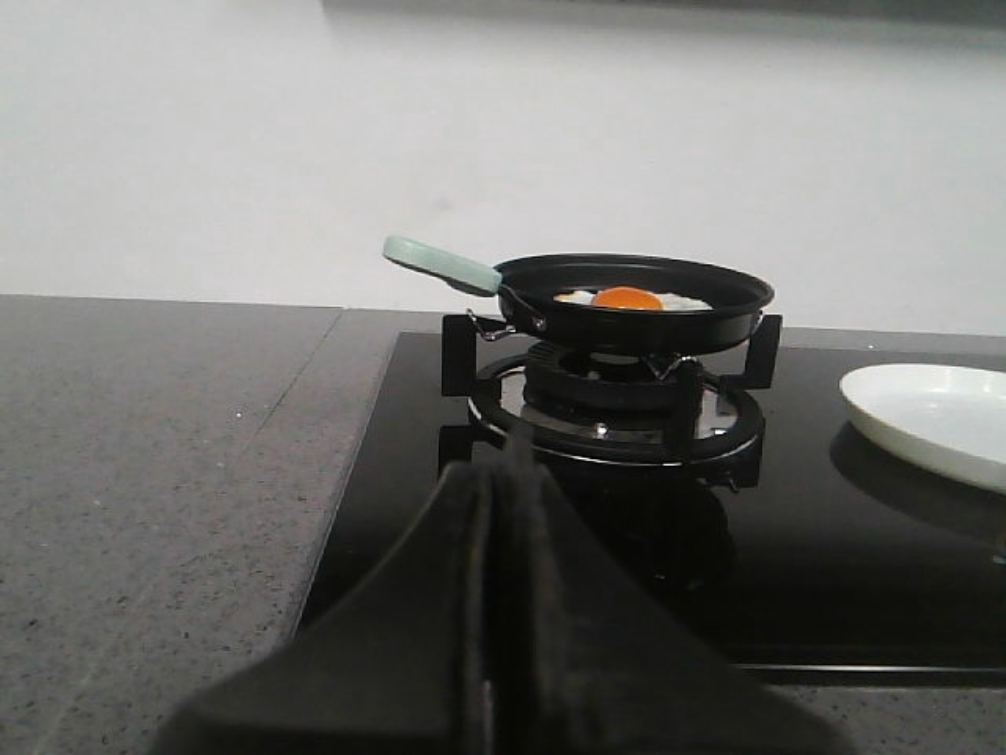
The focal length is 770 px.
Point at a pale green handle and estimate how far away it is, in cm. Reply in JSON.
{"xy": [469, 276], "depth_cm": 38.2}
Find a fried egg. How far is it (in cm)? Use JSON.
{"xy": [623, 294], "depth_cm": 45.1}
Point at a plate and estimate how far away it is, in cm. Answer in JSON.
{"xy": [937, 416], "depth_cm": 50.0}
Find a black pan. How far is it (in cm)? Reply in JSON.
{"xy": [536, 274], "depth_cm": 50.7}
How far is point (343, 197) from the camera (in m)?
0.71
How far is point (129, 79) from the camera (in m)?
0.68
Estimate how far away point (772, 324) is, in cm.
49.9
